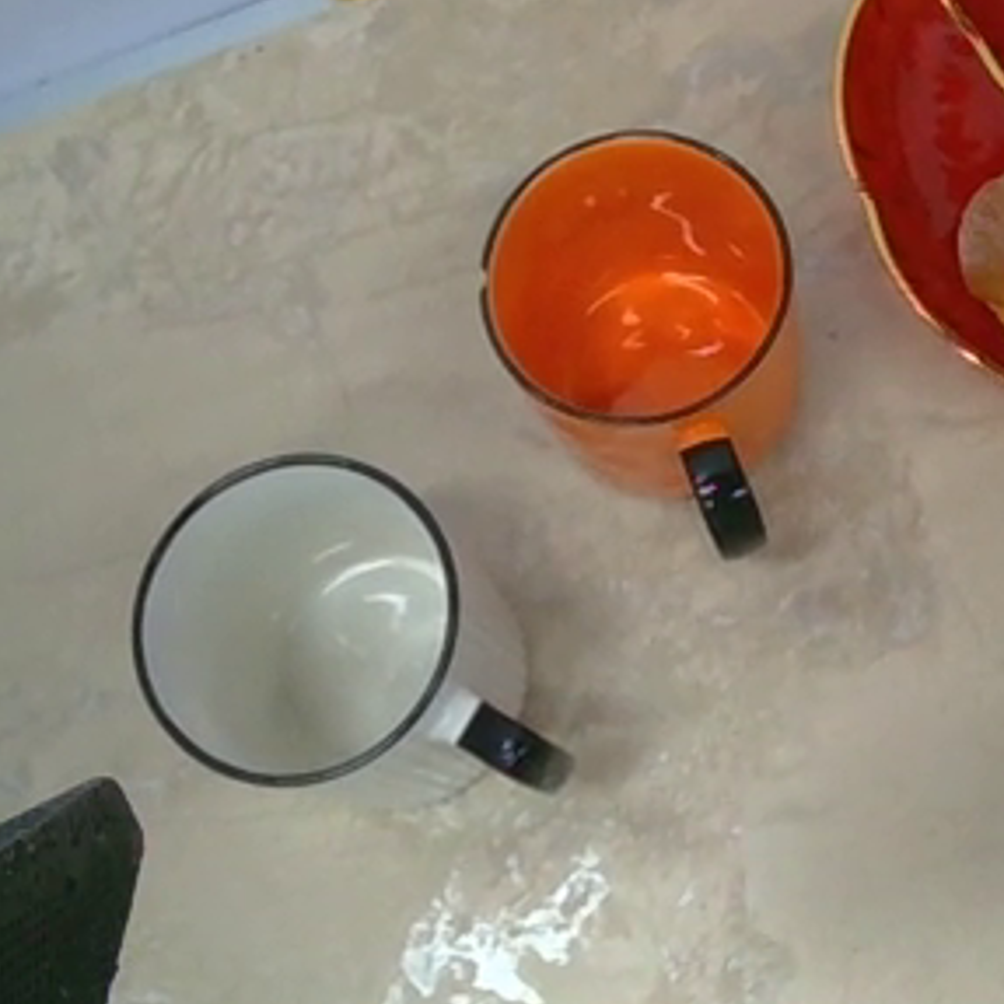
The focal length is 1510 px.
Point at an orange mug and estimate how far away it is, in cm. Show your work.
Location: (638, 236)
Edge pixels: (495, 346), (795, 346)
Apparent span = 795 - 495 = 300 px
Physical span ≈ 8.7 cm
Distance from the camera = focal length · physical span / apparent span = 1510 · 8.7 / 300 = 43.8 cm
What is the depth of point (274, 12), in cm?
57.3
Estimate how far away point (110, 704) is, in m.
0.494
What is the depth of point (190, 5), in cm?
57.2
